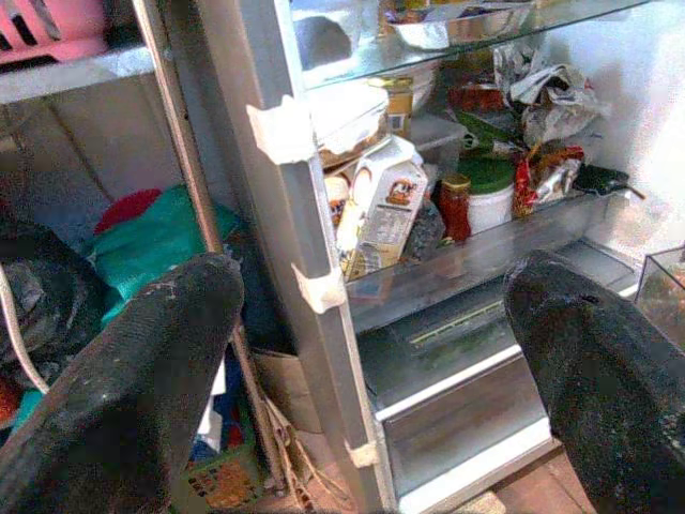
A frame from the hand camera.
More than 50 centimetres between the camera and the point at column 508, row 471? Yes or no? Yes
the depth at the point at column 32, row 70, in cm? About 37 centimetres
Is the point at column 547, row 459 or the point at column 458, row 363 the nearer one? The point at column 458, row 363
